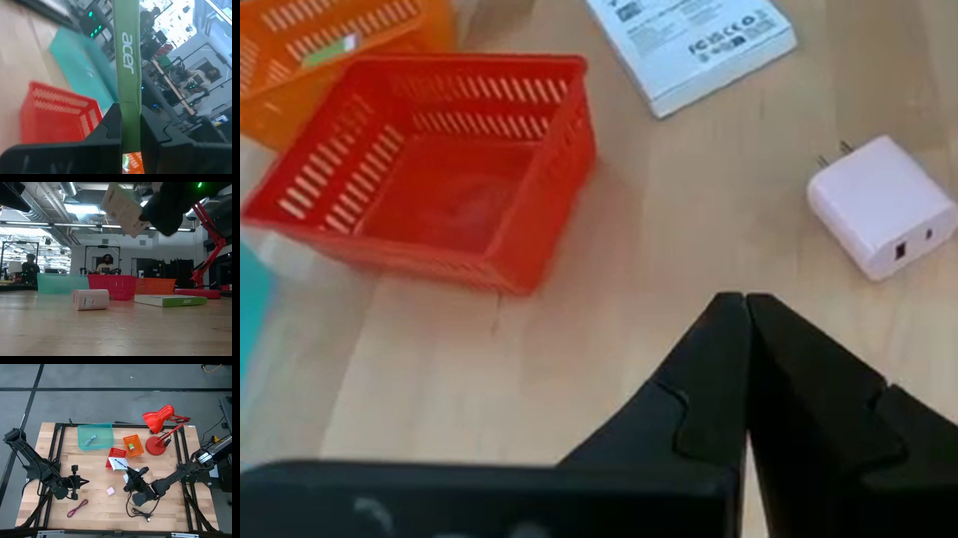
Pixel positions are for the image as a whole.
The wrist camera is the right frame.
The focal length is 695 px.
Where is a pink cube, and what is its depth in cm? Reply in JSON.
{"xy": [881, 207], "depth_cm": 27.4}
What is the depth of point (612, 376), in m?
0.292
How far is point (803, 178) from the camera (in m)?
0.323
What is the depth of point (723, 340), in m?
0.085
